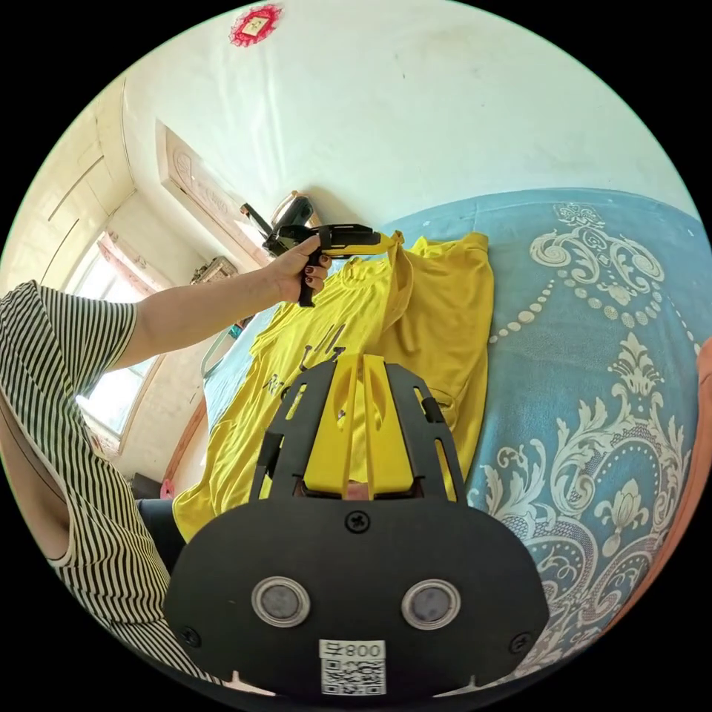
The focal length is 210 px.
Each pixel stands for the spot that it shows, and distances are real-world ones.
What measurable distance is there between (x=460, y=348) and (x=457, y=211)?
0.519 meters

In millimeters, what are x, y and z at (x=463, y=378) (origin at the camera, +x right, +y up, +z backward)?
(119, -19, -219)

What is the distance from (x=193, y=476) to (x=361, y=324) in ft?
11.015

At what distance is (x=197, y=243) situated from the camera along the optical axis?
89.10 inches

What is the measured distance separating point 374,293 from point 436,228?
0.279m

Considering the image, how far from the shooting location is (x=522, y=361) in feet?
0.639

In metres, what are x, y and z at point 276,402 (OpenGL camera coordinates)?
(-0.185, -0.091, -0.440)

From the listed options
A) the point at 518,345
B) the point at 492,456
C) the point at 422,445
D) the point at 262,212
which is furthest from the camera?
the point at 262,212

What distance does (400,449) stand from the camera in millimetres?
69

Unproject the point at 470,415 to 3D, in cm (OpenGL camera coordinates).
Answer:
(11.8, -5.7, -19.6)

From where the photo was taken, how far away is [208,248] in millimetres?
2253

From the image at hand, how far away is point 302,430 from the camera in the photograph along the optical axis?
74 millimetres

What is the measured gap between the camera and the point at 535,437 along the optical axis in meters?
0.146

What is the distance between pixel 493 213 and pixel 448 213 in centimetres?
16.0

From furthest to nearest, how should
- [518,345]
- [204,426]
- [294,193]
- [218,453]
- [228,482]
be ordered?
[204,426]
[294,193]
[218,453]
[228,482]
[518,345]

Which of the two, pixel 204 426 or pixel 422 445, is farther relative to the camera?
pixel 204 426

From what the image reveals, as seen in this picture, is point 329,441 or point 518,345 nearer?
point 329,441

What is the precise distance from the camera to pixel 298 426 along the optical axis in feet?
0.248

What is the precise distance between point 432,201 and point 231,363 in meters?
1.167

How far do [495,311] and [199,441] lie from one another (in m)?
3.846

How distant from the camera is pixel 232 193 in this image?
1.182 metres

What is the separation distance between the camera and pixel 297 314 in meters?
0.716

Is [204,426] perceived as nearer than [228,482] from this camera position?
No
